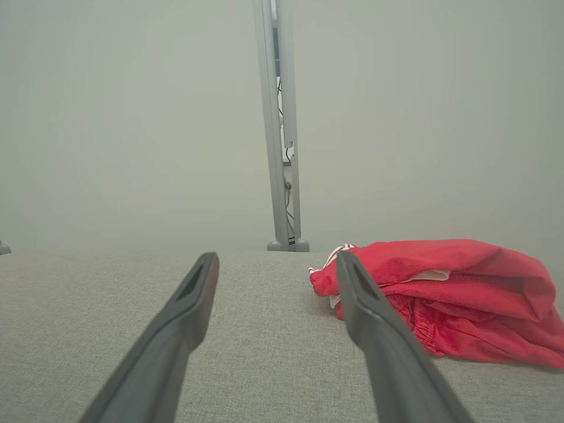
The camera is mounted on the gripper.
The surface at x=338, y=185 and the garment at x=456, y=299: which one is nearer to the camera?
the garment at x=456, y=299
The surface at x=264, y=388 and the surface at x=158, y=81: which one is nearer to the camera?
the surface at x=264, y=388
The surface at x=47, y=308 and the surface at x=61, y=185: which one is nearer to the camera?
the surface at x=47, y=308
